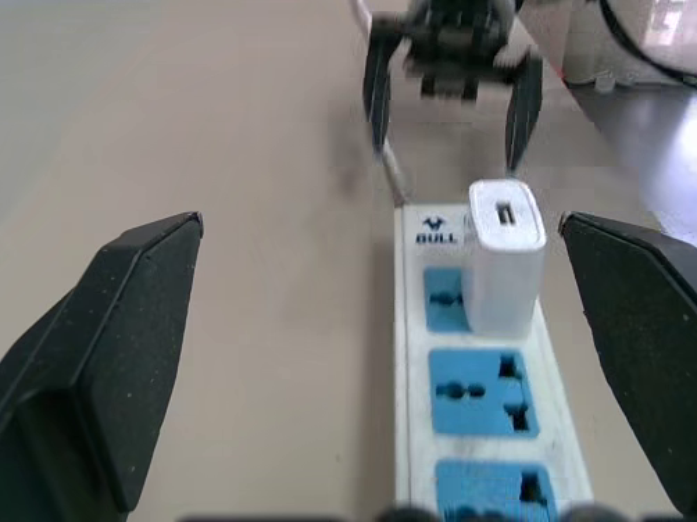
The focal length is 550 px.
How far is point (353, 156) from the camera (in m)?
0.377
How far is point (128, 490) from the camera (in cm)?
6.9
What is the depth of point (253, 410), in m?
0.232
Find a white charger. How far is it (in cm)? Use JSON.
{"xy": [504, 236], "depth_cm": 19.4}
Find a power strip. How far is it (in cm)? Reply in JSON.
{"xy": [486, 439], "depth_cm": 18.3}
